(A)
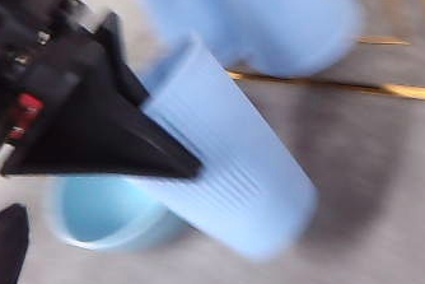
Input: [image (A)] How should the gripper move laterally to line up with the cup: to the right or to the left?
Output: right
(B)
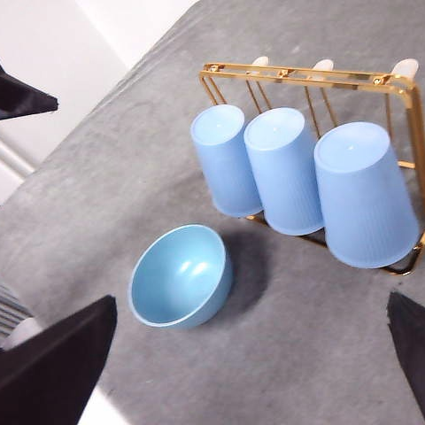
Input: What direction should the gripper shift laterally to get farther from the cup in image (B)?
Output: left
